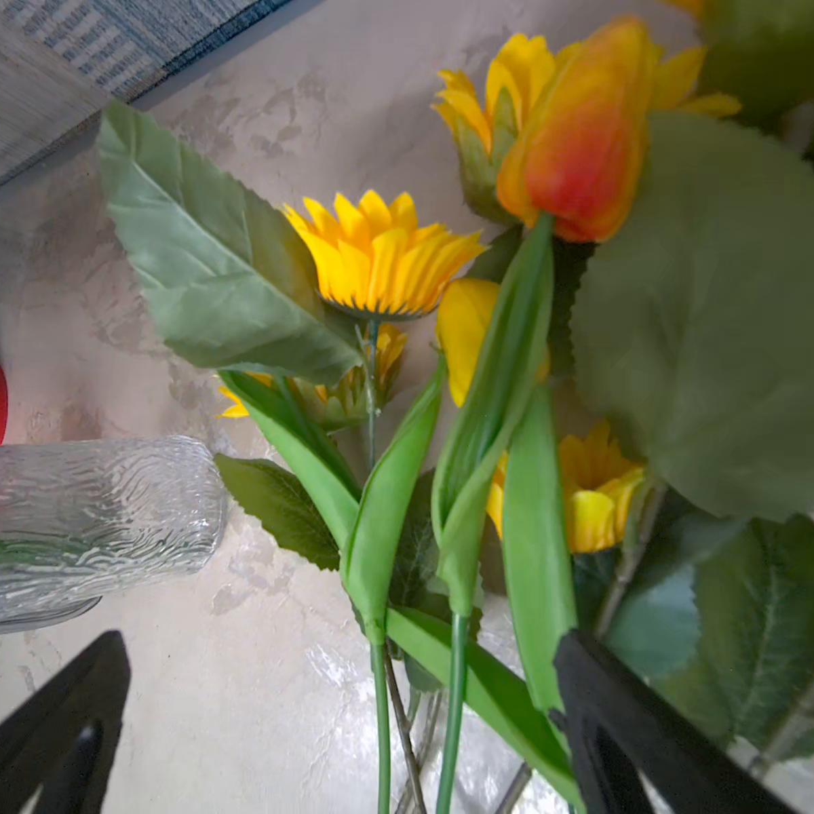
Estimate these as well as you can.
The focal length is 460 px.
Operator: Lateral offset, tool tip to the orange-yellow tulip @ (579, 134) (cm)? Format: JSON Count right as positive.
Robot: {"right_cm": 5.4}
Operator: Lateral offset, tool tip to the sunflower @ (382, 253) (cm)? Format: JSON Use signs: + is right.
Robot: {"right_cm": 1.1}
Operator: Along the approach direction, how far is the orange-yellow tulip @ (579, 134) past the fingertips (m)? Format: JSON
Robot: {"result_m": 0.059}
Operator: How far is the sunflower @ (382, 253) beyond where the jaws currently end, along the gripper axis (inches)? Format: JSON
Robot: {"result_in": 3.3}
